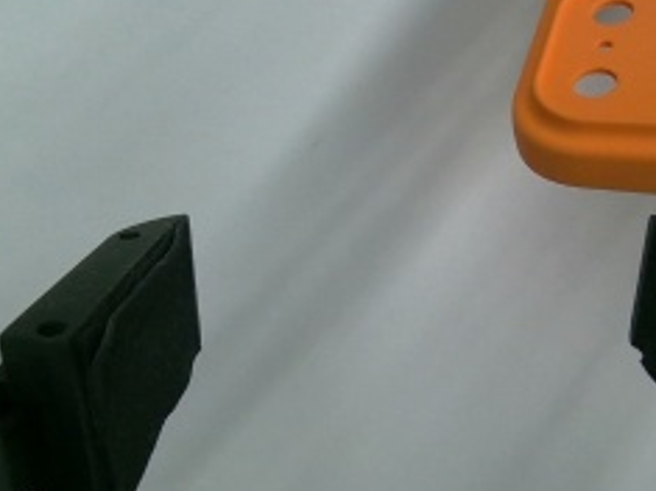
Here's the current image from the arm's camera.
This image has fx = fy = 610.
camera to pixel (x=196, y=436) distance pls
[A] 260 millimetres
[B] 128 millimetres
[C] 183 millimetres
C
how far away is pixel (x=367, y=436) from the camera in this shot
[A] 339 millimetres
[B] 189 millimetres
B
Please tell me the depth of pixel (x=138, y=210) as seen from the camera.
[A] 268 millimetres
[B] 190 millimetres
B
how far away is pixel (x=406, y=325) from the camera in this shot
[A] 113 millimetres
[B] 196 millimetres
B
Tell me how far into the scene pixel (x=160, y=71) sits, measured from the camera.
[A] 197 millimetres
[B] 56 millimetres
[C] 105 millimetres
A
